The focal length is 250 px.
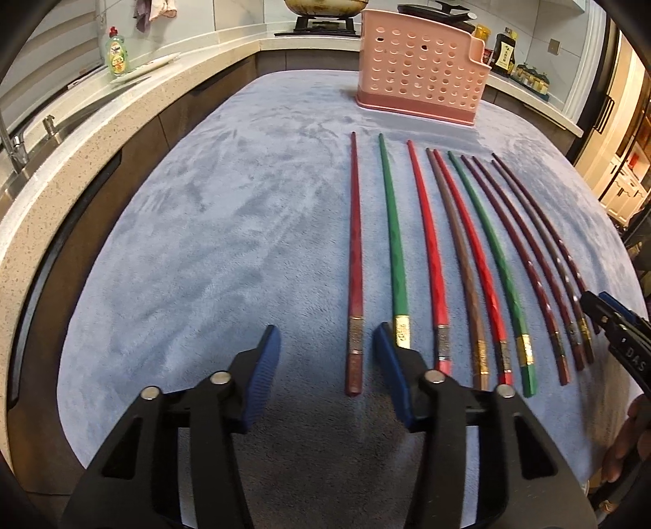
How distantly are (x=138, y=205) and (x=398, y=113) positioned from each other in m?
0.327

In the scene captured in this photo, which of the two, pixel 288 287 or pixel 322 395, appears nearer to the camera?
pixel 322 395

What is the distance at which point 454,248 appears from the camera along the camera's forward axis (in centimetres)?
15.8

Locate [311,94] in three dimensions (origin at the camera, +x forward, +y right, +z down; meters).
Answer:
(0.316, -0.022, -0.256)

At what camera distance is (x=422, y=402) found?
0.067 meters

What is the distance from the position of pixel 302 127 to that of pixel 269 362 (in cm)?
24.1

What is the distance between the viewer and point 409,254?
15.4 centimetres

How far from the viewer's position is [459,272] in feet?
0.483

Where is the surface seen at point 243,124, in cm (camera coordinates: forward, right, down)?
(25.4, -9.8, -16.6)

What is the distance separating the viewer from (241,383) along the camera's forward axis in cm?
7.5

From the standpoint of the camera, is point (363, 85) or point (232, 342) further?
point (363, 85)

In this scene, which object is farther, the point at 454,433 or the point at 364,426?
the point at 364,426

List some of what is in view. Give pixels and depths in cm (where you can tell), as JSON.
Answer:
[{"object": "stone counter", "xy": [81, 134]}, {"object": "plush blue-grey cloth", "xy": [212, 244], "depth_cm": 15.3}, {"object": "perforated pink plastic holder", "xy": [419, 69], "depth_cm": 23.2}]

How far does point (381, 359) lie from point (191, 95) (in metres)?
0.475

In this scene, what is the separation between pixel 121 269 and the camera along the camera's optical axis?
14.0 cm

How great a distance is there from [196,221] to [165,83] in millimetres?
266

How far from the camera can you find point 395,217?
0.168 metres

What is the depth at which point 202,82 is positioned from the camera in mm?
321
